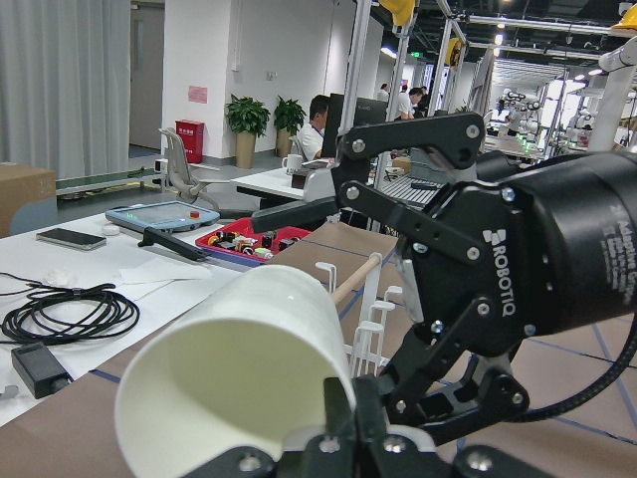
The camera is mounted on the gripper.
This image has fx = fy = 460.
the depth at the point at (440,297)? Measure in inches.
7.9 inches.
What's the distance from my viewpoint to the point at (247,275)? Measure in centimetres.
20.3 centimetres.
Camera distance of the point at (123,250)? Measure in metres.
1.211 metres.
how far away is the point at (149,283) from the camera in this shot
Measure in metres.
1.055 metres.
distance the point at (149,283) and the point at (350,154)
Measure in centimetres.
96.8 centimetres.
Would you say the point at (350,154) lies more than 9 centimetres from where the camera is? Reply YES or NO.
YES.
